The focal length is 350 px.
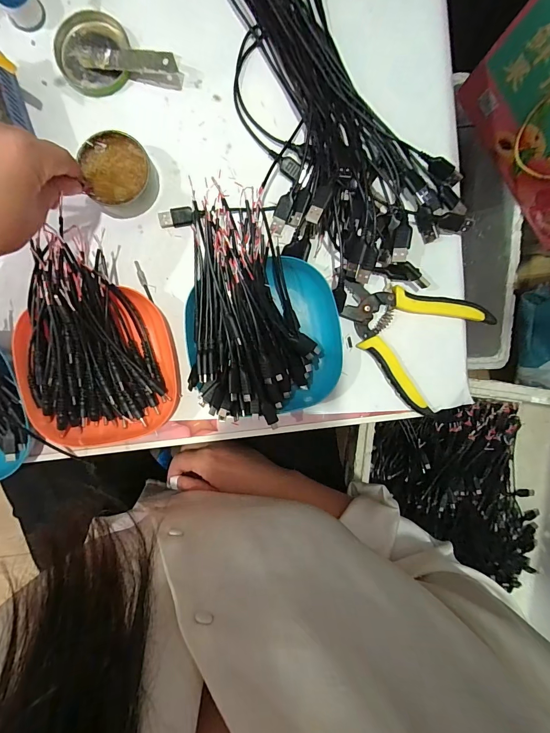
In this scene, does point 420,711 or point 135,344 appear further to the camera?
point 135,344

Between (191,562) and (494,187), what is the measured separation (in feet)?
2.547

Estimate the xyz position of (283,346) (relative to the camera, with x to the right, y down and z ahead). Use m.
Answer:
(0.008, -0.018, 0.322)

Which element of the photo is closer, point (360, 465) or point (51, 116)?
point (51, 116)

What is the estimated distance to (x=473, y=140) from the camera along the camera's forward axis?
2.023ft

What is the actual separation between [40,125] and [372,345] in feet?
1.231

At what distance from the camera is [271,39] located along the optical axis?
31.9 centimetres

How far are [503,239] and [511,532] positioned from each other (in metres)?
0.573

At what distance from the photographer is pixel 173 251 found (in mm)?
335

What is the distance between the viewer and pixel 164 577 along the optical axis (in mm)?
225

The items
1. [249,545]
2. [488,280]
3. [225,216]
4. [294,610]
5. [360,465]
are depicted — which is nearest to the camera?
[294,610]

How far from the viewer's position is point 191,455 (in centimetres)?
37.0

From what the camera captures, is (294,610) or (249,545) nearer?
(294,610)

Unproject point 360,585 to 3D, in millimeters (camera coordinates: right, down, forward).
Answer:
(59, 150, 236)

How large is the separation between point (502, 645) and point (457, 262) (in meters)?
0.308

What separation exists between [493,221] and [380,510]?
0.612 metres

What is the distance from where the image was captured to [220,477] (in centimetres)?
36.2

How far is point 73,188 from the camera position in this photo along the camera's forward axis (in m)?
0.285

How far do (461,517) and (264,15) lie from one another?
708mm

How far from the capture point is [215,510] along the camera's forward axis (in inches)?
11.79

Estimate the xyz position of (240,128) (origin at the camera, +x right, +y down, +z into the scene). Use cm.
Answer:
(-3.3, -22.7, 33.0)

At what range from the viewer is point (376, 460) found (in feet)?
1.971

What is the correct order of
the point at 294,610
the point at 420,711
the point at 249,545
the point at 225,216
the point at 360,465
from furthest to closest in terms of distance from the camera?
the point at 360,465 → the point at 225,216 → the point at 249,545 → the point at 294,610 → the point at 420,711
